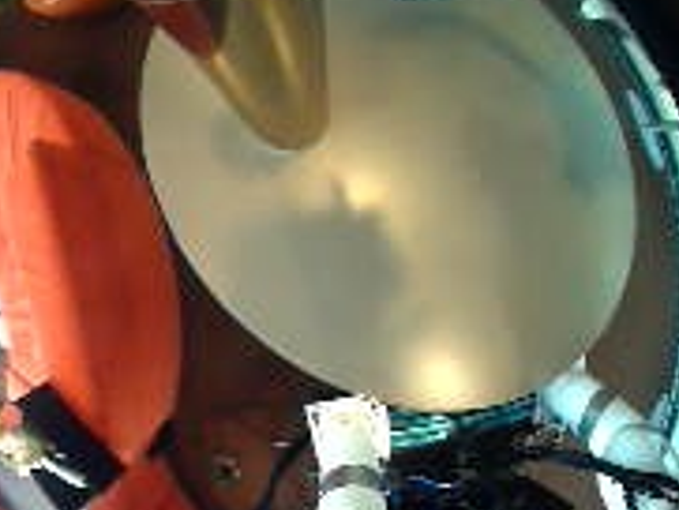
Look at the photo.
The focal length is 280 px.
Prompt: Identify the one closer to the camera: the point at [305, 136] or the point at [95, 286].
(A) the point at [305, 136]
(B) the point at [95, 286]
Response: (A) the point at [305, 136]

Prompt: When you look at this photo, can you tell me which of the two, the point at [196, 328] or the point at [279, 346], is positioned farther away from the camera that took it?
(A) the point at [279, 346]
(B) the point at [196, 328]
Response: (B) the point at [196, 328]

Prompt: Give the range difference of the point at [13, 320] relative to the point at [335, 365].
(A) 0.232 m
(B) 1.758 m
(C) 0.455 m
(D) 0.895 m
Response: (A) 0.232 m

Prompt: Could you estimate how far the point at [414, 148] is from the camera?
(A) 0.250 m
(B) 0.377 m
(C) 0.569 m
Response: (B) 0.377 m

